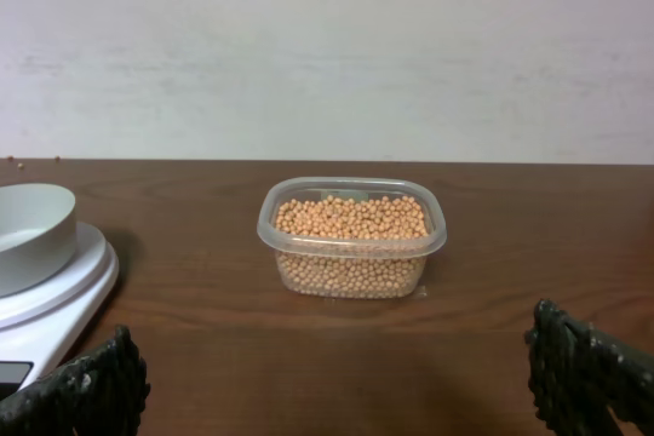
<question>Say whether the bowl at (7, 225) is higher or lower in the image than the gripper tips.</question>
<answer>higher</answer>
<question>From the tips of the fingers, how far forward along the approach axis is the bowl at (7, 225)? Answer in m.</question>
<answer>0.248</answer>
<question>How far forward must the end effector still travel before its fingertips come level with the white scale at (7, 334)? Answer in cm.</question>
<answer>15.1</answer>
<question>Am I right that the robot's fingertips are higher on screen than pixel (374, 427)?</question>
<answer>yes</answer>
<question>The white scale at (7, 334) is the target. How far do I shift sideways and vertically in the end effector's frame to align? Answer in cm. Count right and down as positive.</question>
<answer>-23.3, 12.8</answer>
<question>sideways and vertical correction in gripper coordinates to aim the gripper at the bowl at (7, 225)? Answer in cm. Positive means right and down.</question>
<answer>-29.2, 8.6</answer>
